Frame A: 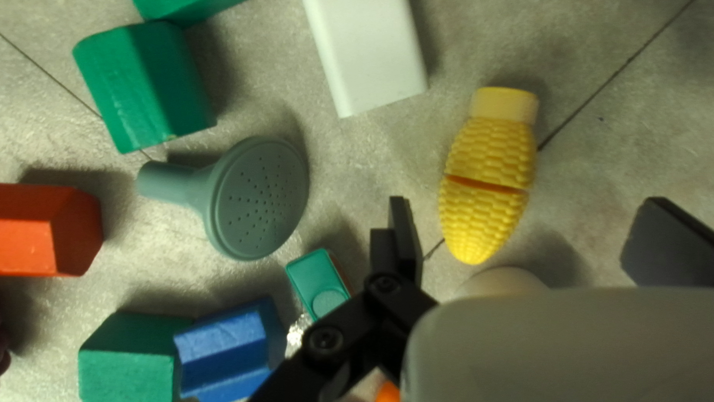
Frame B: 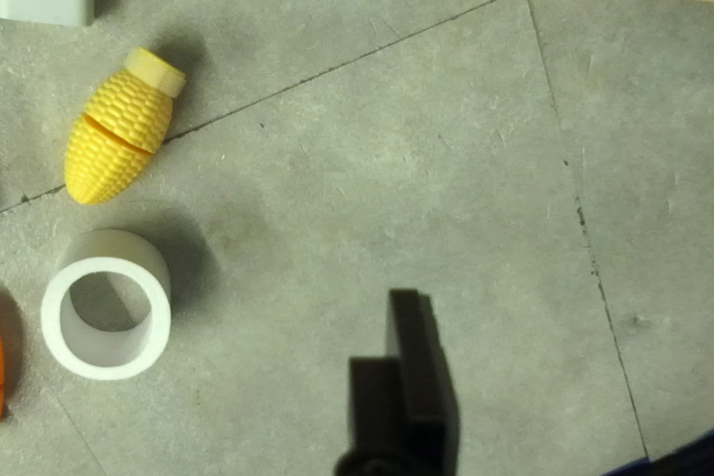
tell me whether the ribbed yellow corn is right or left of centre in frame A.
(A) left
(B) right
B
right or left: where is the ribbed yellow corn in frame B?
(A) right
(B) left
B
